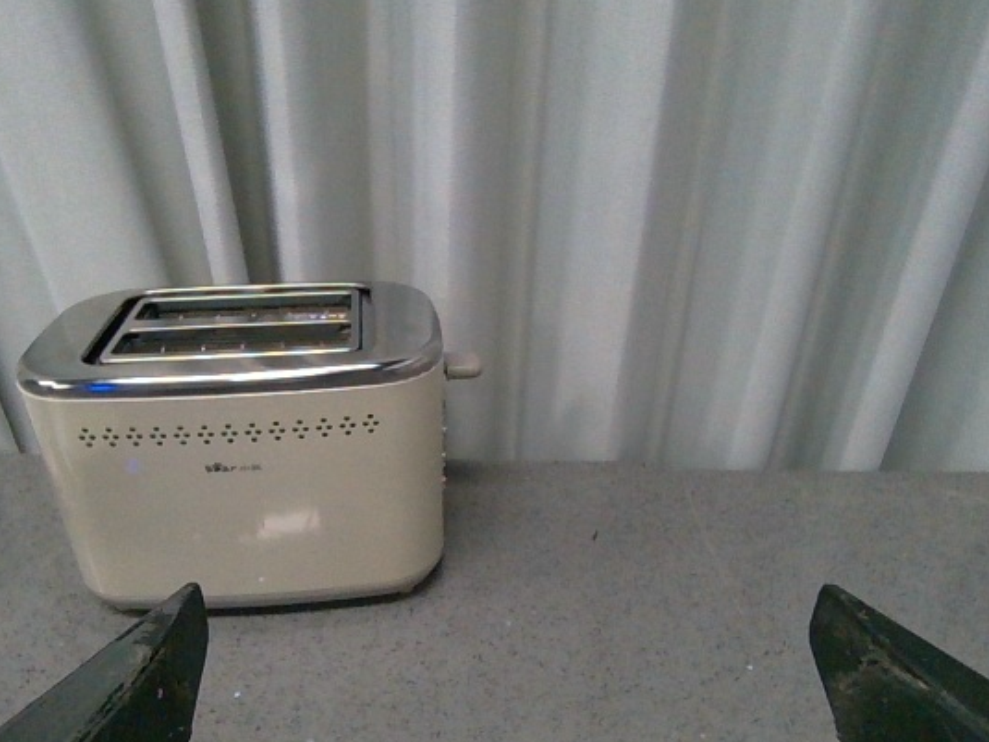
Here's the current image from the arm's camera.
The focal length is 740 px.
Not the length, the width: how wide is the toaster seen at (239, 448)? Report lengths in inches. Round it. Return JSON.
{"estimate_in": 9}

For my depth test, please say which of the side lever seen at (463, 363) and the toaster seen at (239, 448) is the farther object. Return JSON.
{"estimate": "side lever"}

